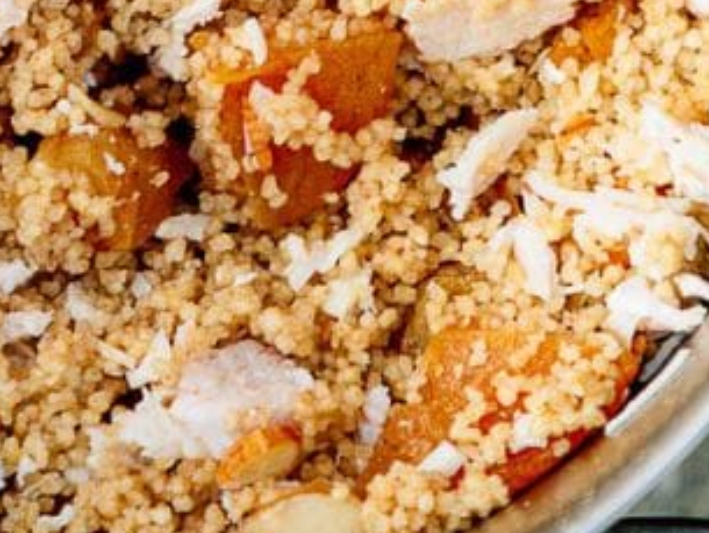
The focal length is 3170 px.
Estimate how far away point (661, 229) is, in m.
0.28
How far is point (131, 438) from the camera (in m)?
0.29
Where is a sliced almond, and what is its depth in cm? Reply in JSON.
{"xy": [310, 527], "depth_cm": 28.5}
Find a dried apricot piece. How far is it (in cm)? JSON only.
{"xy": [477, 378], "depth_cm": 28.6}
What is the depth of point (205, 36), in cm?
28.7
